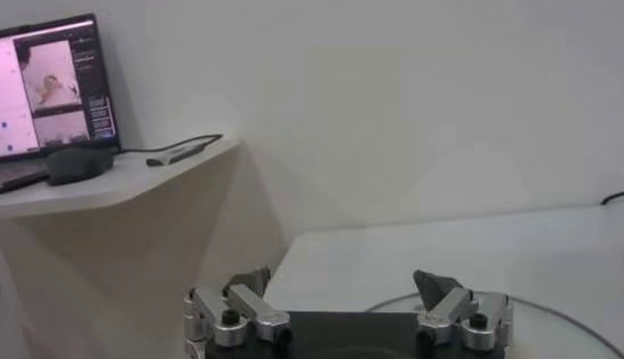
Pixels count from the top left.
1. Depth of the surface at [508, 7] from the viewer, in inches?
Close to 22.8 in.
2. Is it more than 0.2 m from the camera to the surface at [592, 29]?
yes
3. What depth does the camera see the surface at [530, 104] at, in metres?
Roughly 0.607 m.
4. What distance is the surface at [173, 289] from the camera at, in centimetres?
I'd estimate 84.1 cm.
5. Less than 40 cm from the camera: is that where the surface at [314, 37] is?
no
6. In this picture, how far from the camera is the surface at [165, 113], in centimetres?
That's 74.1 cm.
